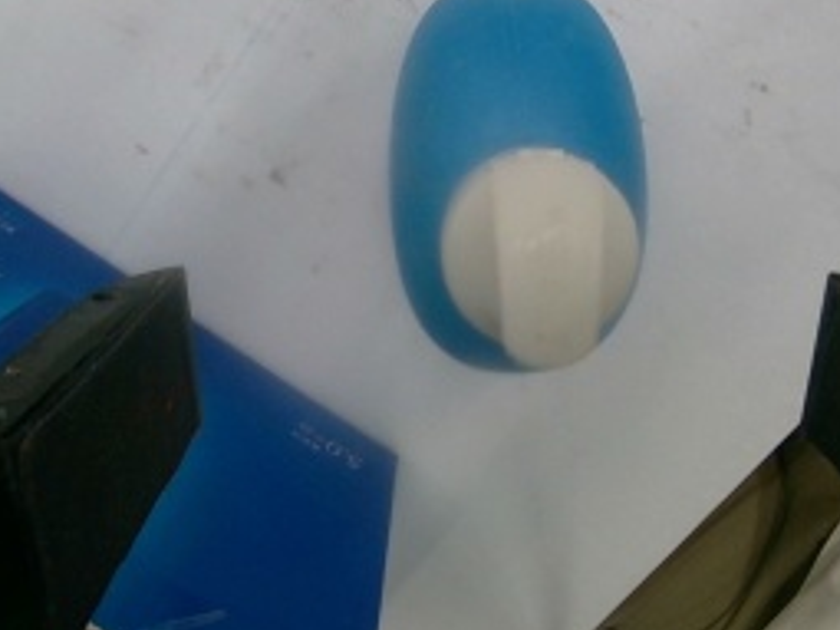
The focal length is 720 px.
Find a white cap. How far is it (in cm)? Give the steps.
Location: (541, 242)
Edges: (476, 328), (602, 176)
Apparent size = sqrt((602 - 476)^2 + (328 - 176)^2) = 197 px
Physical size: about 3.3 cm
Depth = focal length * physical size / apparent size = 720 * 3.3 / 197 = 12.1 cm
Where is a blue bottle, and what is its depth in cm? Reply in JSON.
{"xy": [518, 159], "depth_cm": 11.9}
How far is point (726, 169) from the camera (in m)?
0.307
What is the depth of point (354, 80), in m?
0.297
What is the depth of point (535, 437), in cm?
33.8
